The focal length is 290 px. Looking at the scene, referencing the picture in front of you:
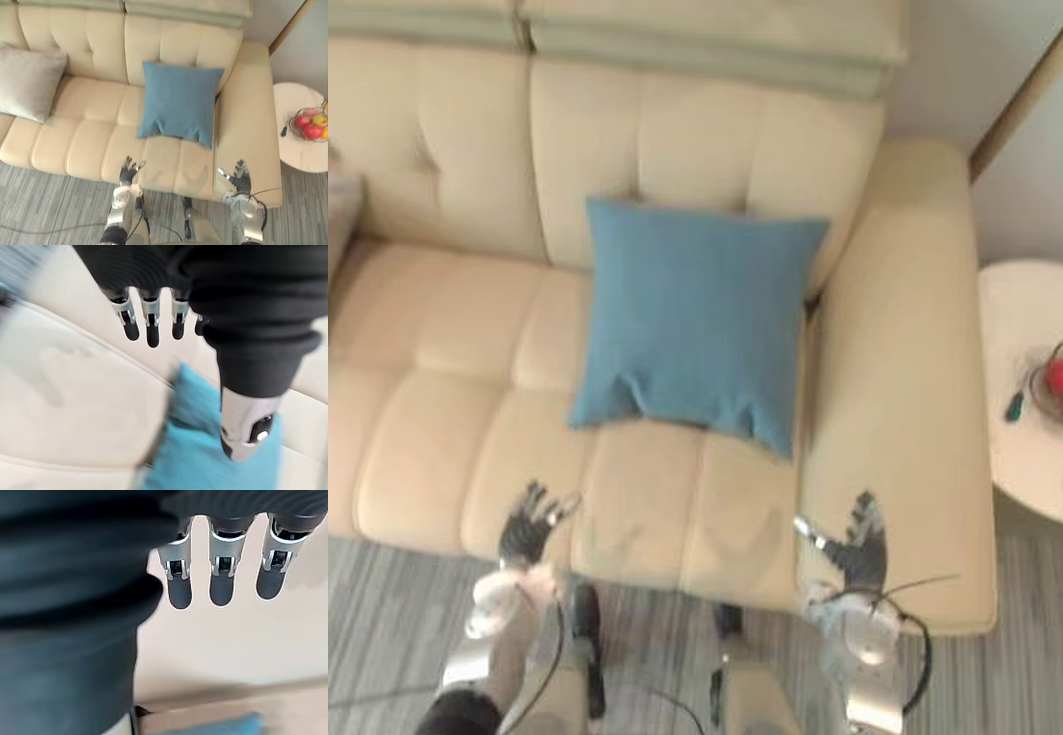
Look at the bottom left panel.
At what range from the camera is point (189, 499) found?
78mm

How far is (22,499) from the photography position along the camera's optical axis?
0.151 ft

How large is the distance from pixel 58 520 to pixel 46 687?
31mm

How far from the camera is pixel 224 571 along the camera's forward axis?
0.16m

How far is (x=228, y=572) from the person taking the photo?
16.3 cm

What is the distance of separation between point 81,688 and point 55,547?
2.8 cm

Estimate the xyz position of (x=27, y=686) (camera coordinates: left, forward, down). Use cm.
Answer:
(2.5, 5.8, 1.4)

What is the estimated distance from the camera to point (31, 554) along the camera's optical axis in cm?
4.8

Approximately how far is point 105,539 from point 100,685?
3.0 cm

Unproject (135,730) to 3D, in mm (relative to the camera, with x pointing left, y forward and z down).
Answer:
(7, 78, 32)

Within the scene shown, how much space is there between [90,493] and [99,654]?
30mm

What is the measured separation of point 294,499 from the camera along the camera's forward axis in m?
0.08

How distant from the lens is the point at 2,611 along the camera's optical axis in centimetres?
5.3

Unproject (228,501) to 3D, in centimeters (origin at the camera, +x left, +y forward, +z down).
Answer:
(-1.8, 8.1, -3.1)

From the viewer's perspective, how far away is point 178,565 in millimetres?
143

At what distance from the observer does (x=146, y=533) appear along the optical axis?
0.191ft
